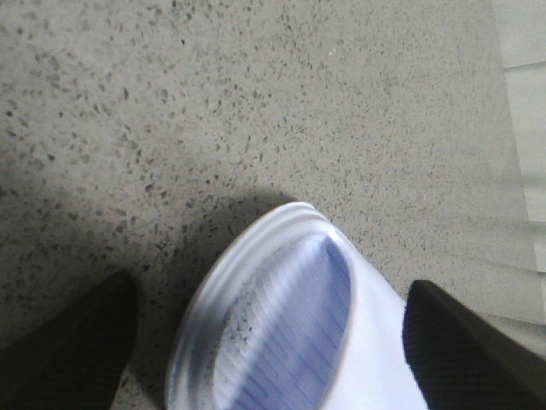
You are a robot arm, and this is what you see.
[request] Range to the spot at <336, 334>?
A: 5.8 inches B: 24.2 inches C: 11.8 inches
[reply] A: 5.8 inches
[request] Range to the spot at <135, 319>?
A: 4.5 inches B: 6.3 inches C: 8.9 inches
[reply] A: 4.5 inches
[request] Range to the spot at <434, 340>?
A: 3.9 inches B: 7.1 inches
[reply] A: 3.9 inches
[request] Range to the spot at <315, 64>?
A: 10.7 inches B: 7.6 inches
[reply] B: 7.6 inches
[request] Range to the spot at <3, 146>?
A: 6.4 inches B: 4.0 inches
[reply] B: 4.0 inches
